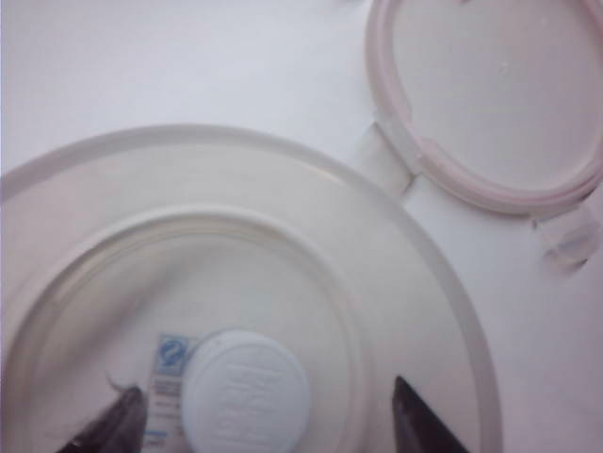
The spot at (x=273, y=435) — depth in centimetres? -> 10.5 cm
What's the distance to the spot at (x=502, y=346) from the camera position in centimetres? -> 20.1 cm
does the spot at (x=548, y=138) sit further than 40 cm away from the lens -> Nope
Is the spot at (x=540, y=426) at less than 10 cm from the camera? -> Nope
distance from camera to the spot at (x=469, y=149) in centimetres? -> 21.1 cm
How far off is the spot at (x=4, y=35) from whoever took this picture in centimetres? -> 16.6 cm
